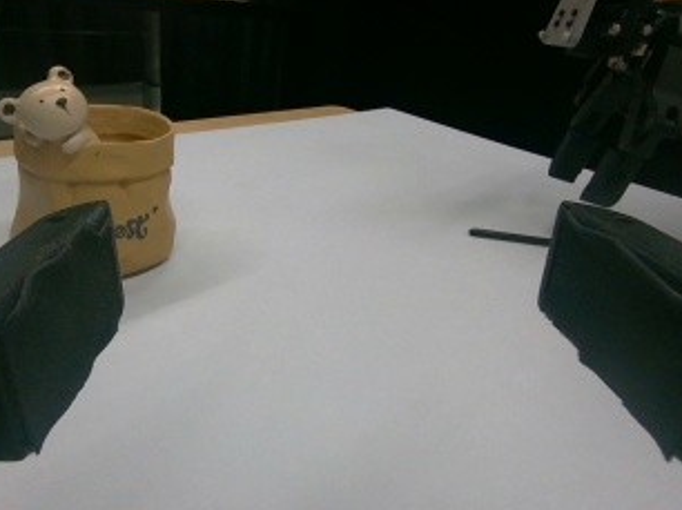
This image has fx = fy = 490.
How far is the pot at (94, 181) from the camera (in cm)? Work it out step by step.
True size ≈ 7.0 cm
Edge pixels: (18, 173), (169, 169)
Size in the image = √((169 - 18)² + (173 - 169)²) = 151 px
Distance = focal length × true size / size in the image = 490 × 7.0 / 151 = 22.7 cm
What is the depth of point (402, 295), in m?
0.286
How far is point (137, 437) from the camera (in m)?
0.175
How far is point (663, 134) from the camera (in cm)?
30.8
